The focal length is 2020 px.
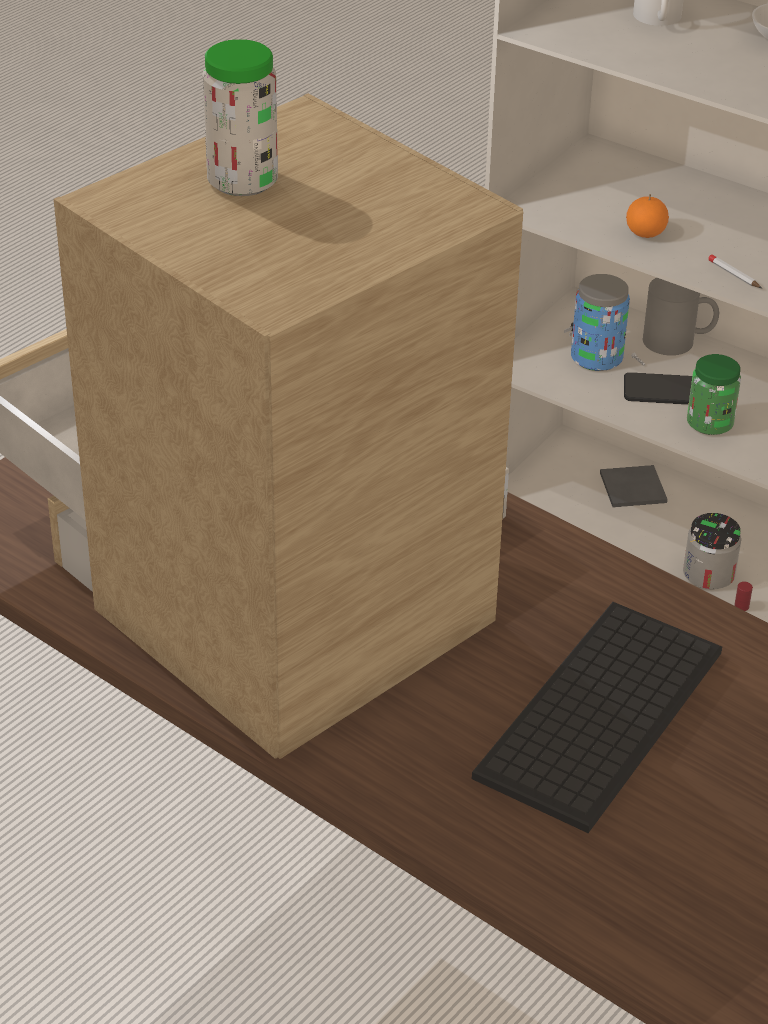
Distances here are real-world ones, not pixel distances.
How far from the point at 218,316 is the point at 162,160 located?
0.258 m

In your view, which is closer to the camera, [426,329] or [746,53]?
[426,329]

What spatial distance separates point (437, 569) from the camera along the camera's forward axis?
6.730 ft

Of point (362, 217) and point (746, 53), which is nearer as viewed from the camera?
point (362, 217)

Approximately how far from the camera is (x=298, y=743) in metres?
2.027

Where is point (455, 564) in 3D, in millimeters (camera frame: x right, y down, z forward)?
(73, 54, 2071)

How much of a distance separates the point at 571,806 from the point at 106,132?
3009 millimetres

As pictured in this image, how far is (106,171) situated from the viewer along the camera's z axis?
14.684 feet

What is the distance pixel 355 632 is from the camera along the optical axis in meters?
2.002

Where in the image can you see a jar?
[240, 117]

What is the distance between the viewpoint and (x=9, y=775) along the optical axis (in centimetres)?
306.7

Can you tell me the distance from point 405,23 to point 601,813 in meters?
3.461

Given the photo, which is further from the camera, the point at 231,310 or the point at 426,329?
the point at 426,329

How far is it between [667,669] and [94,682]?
1359mm

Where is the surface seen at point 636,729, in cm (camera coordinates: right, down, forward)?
(25.4, 21.8, 203.4)

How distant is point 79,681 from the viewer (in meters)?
3.227

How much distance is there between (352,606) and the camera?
197.6 cm

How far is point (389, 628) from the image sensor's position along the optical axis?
204.2 cm
